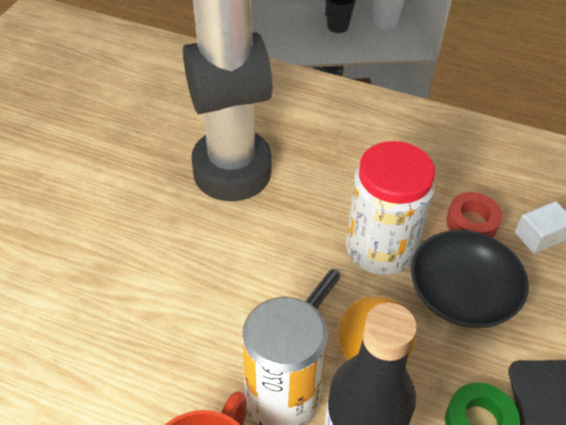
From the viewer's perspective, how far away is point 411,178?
2.113ft

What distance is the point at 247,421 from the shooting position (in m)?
0.63

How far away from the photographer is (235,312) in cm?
69.7

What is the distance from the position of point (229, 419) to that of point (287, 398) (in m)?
0.06

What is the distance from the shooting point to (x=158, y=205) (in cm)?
78.2

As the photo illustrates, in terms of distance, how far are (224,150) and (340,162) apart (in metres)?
0.15

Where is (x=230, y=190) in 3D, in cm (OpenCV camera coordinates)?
(-5.7, -2.3, 76.9)

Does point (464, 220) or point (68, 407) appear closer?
point (68, 407)

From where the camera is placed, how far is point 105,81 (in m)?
0.91

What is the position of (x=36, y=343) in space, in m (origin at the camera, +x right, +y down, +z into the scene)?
(-0.232, 0.124, 0.671)

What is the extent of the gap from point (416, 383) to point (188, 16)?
2172 mm

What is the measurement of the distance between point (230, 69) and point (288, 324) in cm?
25.6

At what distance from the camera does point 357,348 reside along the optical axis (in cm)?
61.9

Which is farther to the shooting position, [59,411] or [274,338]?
[59,411]

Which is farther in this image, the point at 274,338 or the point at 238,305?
the point at 238,305

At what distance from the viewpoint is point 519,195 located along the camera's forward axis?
0.80 meters

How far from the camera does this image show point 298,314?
0.56 m
